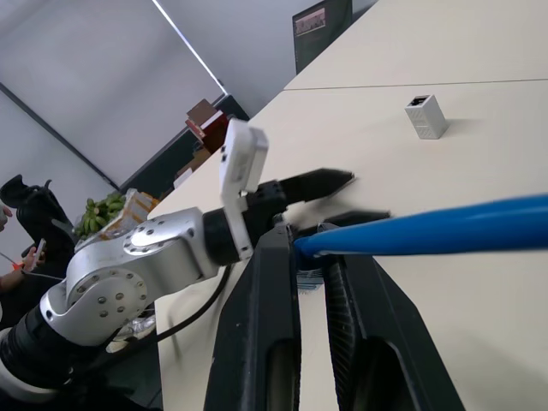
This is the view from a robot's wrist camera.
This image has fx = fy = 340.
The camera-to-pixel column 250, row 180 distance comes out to 25.4 centimeters.
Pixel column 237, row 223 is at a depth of 26.5 centimeters.
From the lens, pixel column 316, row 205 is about 33.4 centimeters away.
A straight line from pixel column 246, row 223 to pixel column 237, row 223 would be 0.7 centimeters long.
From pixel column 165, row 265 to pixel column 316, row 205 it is 15.3 centimeters.
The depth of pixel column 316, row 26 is 104.8 centimeters.
